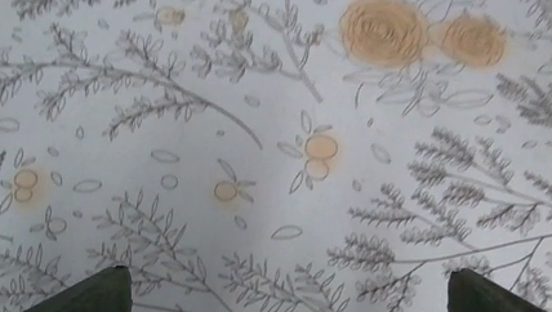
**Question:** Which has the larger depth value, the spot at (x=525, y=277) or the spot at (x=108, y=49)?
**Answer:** The spot at (x=108, y=49)

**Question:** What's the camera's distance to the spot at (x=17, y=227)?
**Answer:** About 210mm

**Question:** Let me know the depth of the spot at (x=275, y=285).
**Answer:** About 200mm

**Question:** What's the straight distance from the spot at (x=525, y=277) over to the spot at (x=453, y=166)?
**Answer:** About 51mm

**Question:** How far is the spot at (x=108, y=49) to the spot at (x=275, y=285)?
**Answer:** About 126mm

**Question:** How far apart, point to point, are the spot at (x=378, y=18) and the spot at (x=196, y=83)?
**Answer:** About 87mm

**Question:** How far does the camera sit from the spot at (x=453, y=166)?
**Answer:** About 221mm

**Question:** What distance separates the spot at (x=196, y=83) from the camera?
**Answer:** About 239mm

